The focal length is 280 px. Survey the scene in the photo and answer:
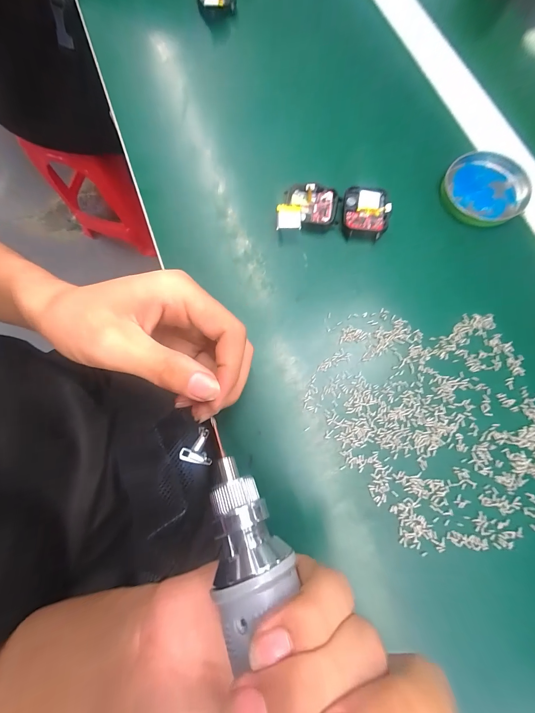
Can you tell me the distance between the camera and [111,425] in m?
0.317

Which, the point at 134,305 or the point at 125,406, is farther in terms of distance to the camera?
the point at 125,406

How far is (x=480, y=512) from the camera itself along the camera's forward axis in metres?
0.198

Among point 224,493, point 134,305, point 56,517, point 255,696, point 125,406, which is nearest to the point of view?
point 255,696

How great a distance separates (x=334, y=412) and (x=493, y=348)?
13.0cm

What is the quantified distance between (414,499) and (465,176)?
26.9 centimetres

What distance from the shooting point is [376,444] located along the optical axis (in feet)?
0.677

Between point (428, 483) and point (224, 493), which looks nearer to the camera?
point (224, 493)

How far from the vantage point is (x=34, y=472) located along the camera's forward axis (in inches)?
10.00

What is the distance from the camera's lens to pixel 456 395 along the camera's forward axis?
0.693 ft

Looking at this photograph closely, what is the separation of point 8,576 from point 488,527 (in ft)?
1.119

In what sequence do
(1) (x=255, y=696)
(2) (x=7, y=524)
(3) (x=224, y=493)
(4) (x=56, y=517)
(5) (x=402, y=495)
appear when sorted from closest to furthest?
(1) (x=255, y=696) < (3) (x=224, y=493) < (5) (x=402, y=495) < (2) (x=7, y=524) < (4) (x=56, y=517)

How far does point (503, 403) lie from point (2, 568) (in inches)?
15.07

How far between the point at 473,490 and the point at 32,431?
1.188ft

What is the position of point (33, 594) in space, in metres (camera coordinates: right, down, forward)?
(-0.181, 0.183, 0.225)

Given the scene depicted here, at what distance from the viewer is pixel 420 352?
218mm

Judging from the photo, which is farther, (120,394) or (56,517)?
(120,394)

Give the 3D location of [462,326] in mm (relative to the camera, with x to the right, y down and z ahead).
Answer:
(149, -24, 220)

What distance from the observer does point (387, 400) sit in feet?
0.695

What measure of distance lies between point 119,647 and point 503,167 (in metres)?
0.413

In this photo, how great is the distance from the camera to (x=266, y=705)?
8.6cm

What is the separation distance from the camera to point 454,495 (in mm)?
200

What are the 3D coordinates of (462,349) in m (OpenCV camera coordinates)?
(0.147, -0.006, 0.218)
